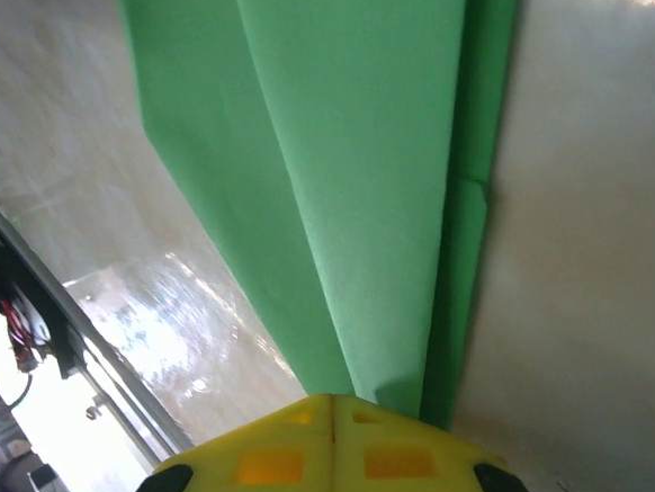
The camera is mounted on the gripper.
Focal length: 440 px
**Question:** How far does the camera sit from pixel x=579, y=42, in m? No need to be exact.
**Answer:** 0.05

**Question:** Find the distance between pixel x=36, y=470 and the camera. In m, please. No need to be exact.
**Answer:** 0.63

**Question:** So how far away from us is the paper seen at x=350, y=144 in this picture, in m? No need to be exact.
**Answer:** 0.07

